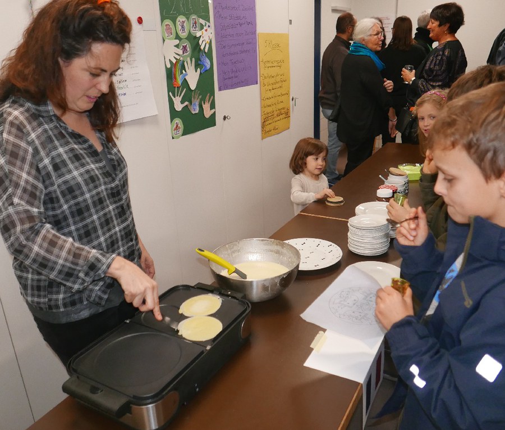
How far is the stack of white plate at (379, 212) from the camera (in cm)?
195.2
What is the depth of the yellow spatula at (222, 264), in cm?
130.4
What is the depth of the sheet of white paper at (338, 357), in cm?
110.6
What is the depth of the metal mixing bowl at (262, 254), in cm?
143.8
